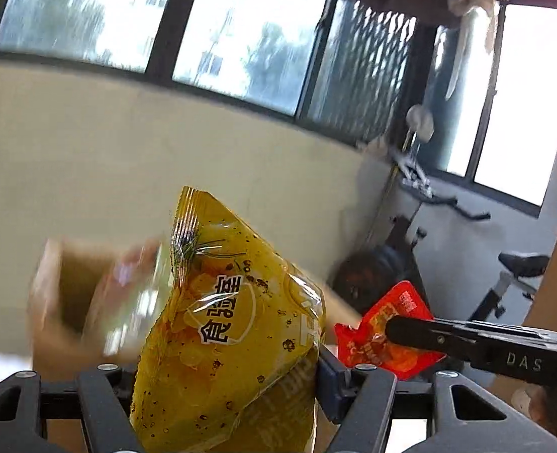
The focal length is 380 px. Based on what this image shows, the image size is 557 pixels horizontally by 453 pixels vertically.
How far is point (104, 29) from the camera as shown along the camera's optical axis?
1266mm

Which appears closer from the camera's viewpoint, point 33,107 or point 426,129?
point 33,107

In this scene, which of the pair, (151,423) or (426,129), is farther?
(426,129)

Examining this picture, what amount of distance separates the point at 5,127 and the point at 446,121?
7.389 ft

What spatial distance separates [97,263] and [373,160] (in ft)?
6.083

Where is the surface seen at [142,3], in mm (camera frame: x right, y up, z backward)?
(-529, 945, -1307)

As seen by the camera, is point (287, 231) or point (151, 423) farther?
point (287, 231)

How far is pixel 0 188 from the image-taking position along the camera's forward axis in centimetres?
109.7

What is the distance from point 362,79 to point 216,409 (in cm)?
220.8

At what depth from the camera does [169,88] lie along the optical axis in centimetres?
145.5

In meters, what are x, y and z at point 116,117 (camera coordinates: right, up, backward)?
(-0.587, 0.415, -1.281)

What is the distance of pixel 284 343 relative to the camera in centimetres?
11.8

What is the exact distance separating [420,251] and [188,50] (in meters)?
1.484

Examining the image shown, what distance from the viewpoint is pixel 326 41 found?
180.4 centimetres

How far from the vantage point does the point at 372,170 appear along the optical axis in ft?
6.711

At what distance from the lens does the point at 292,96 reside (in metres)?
1.815

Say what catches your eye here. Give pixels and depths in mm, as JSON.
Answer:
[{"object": "yellow snack bag", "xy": [227, 332], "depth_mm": 114}]

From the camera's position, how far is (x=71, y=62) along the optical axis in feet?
3.985
